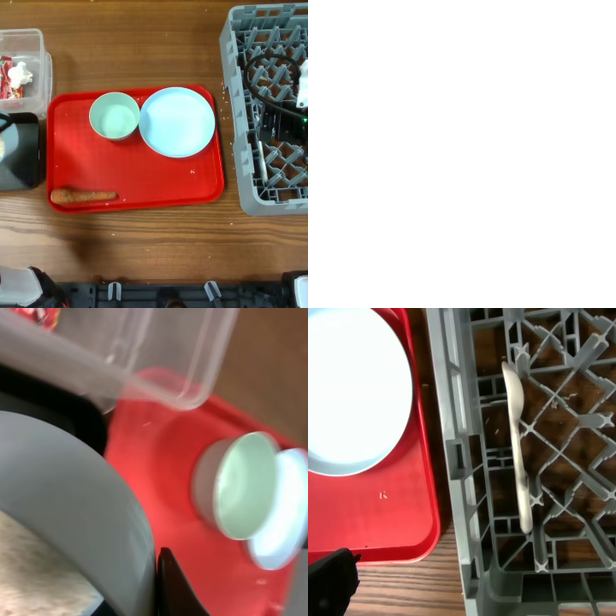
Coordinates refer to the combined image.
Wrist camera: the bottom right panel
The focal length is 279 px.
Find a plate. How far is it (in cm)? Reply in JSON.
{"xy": [336, 389], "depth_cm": 30.6}
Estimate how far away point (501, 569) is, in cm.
28.3
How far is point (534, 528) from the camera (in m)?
0.271
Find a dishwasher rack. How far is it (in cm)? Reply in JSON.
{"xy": [471, 521], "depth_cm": 21.8}
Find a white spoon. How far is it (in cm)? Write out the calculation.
Pixel: (517, 444)
Edges: (511, 366), (530, 531)
Size in the image = √((530 − 511)² + (531 − 366)²) = 166 px
Physical size ≈ 14.5 cm
Distance from the camera = focal length × physical size ÷ size in the image = 279 × 14.5 ÷ 166 = 24.4 cm
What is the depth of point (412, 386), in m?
0.278
